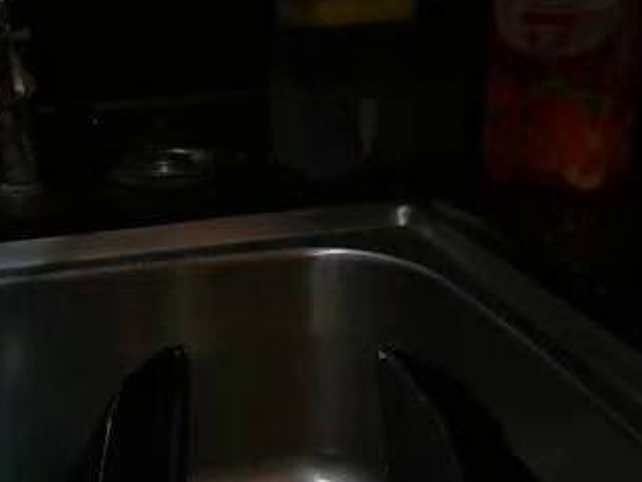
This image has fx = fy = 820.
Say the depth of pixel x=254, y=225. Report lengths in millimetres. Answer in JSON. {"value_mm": 528}
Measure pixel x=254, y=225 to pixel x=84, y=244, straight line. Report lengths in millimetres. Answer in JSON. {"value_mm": 109}
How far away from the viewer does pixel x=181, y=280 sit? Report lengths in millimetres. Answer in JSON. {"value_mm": 504}
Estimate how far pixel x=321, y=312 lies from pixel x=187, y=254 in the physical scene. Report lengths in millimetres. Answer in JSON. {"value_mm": 93}
